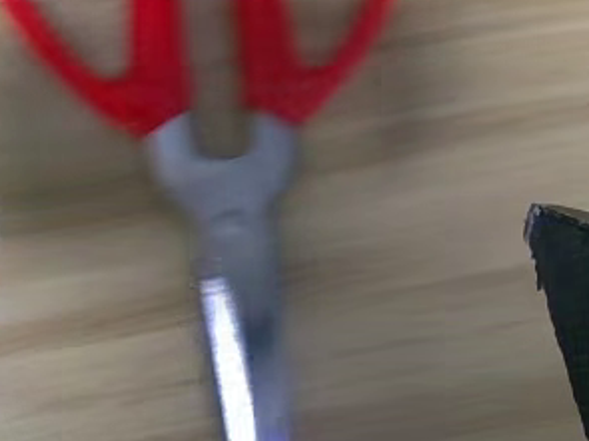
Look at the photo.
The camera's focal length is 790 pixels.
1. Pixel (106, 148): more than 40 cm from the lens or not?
No.
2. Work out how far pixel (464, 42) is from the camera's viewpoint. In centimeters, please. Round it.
Roughly 18 cm.
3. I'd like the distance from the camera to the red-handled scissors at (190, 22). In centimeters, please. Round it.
Roughly 15 cm.
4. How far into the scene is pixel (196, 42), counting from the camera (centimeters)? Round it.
Roughly 15 cm.
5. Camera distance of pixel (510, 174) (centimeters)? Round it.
Roughly 18 cm.
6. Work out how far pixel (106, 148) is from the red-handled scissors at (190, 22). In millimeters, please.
Roughly 30 mm.
